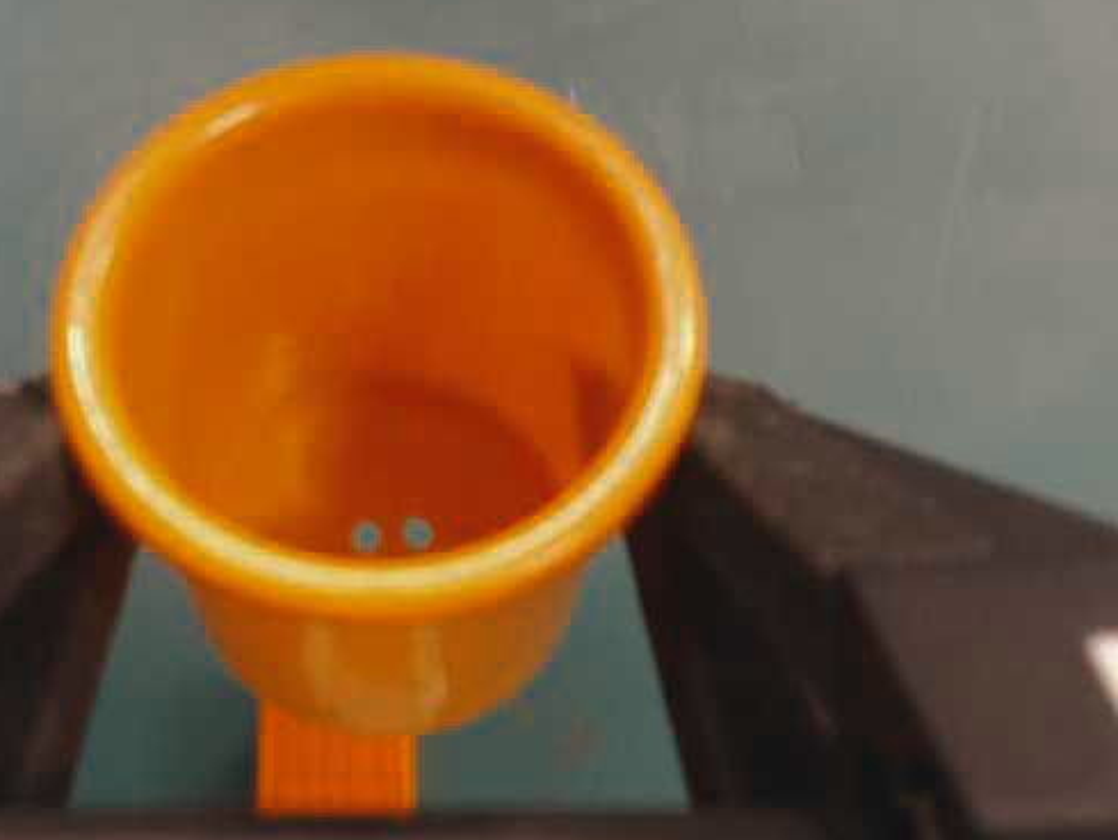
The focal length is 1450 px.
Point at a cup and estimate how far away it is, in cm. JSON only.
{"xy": [377, 354], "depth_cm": 15.8}
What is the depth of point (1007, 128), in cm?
28.3
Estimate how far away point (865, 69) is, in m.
0.291
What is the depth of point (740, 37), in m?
0.298
